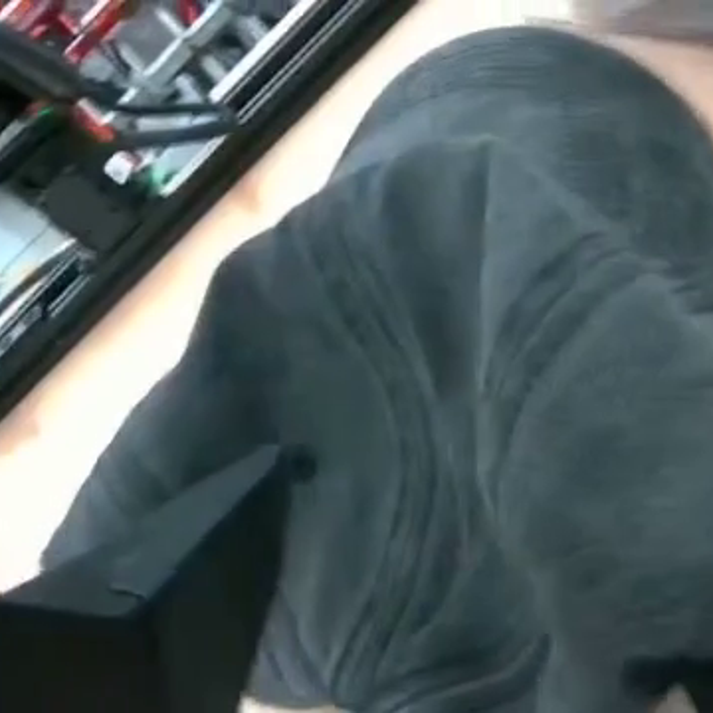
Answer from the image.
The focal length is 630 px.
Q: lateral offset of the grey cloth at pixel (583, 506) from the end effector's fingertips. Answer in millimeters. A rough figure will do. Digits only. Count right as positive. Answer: +14
